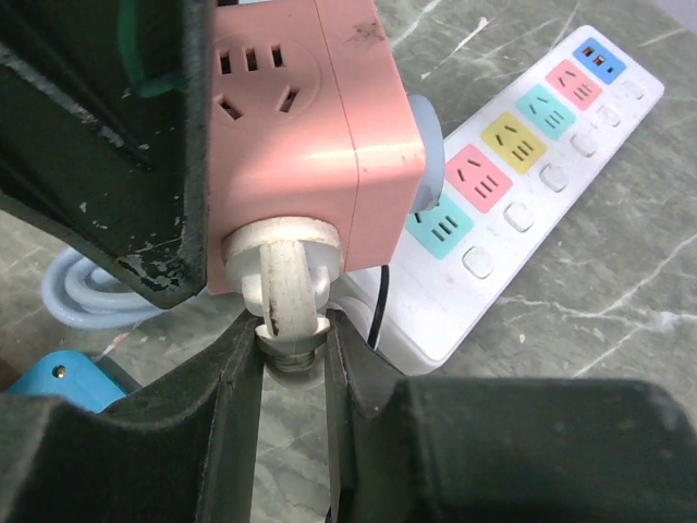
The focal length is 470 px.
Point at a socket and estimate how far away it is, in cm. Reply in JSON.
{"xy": [513, 142], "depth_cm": 29.7}
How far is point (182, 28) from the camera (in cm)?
6.9
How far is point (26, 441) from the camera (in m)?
0.033
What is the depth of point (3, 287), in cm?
23.8
